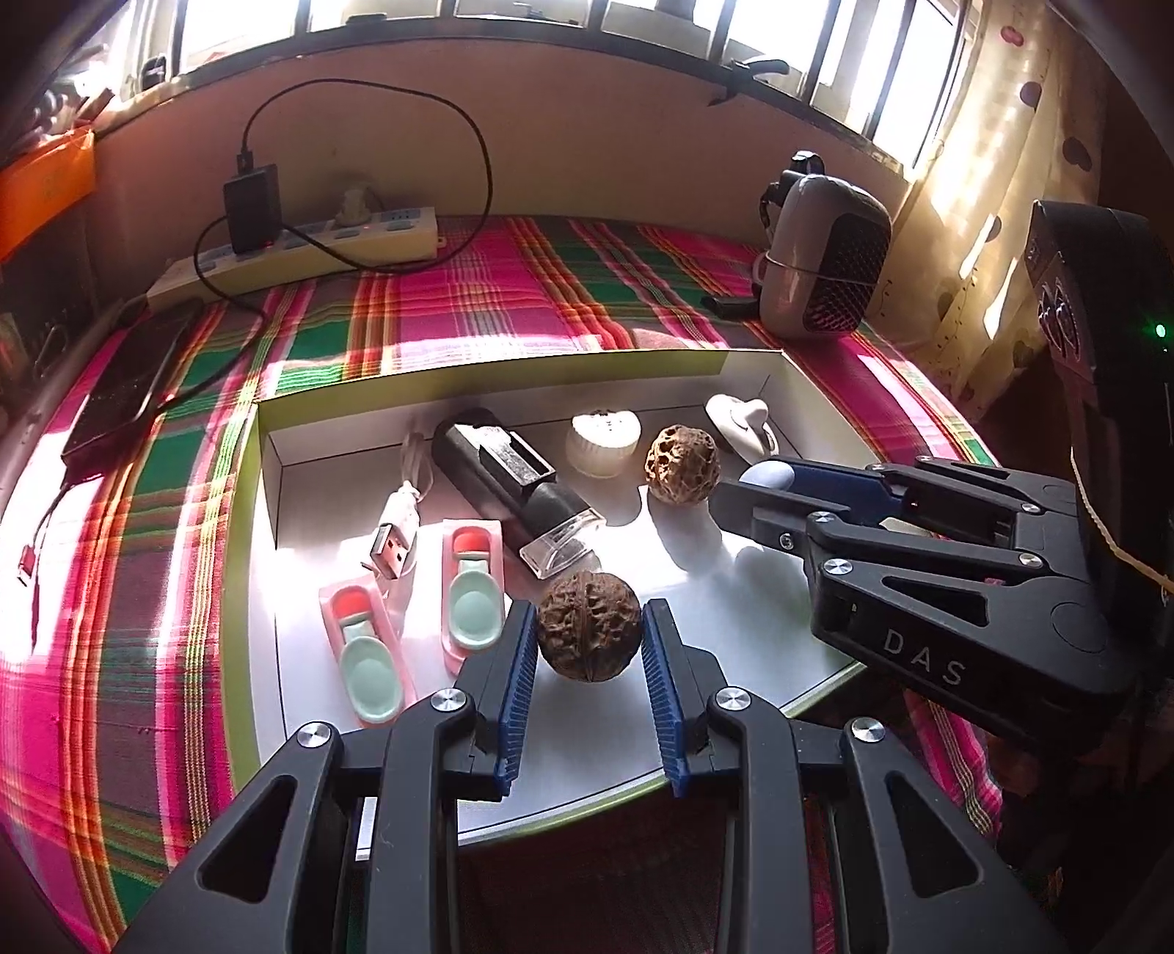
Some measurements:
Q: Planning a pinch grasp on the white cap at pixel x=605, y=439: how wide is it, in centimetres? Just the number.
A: 2.6
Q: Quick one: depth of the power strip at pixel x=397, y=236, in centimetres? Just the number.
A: 27.1
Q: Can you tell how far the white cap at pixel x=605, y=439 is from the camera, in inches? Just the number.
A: 6.5
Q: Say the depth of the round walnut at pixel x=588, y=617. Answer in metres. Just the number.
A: 0.111
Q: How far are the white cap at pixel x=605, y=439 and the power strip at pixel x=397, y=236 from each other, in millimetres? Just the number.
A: 248
